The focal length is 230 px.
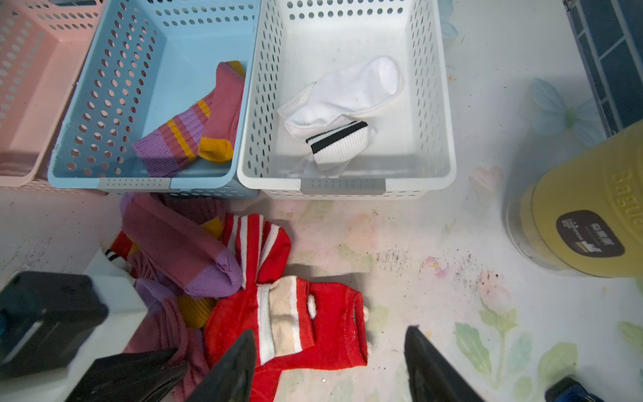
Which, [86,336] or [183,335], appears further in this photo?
[183,335]

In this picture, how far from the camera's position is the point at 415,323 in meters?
0.258

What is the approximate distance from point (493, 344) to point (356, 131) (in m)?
0.269

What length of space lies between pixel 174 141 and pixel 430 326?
0.406 metres

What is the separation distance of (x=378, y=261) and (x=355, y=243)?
0.112 ft

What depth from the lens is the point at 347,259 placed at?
0.924ft

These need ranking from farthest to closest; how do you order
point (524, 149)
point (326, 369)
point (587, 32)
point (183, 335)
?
point (587, 32) > point (524, 149) > point (326, 369) > point (183, 335)

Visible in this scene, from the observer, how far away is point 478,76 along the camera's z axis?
33.1 cm

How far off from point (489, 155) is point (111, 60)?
518 millimetres

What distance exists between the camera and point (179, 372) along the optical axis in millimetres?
192

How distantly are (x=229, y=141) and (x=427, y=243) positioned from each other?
29.0 cm

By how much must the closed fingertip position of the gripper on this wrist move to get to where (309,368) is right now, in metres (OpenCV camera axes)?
(-0.017, 0.115, 0.155)

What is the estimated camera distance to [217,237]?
10.97 inches

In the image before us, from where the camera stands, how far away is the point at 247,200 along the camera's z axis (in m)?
0.310

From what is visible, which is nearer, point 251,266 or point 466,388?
point 466,388

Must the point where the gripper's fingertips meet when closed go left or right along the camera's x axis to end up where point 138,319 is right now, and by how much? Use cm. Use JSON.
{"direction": "left", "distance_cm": 10.5}

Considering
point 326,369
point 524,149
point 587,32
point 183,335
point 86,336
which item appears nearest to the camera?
point 86,336

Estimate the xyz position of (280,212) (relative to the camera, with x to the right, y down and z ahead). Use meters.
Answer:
(-0.059, 0.006, 0.303)

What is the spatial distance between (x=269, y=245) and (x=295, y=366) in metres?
0.128

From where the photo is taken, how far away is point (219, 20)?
14.37 inches

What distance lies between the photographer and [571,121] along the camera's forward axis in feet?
0.993

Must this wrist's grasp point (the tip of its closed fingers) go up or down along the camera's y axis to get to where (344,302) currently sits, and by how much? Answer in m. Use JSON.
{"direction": "down", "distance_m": 0.047}

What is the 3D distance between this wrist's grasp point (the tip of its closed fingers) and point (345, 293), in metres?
0.166

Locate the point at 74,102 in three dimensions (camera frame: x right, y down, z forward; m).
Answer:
(-0.291, -0.115, 0.262)

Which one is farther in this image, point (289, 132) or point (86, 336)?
point (289, 132)

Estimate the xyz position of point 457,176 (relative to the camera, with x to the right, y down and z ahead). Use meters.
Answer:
(0.175, -0.039, 0.296)

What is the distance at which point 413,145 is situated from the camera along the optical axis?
308 mm
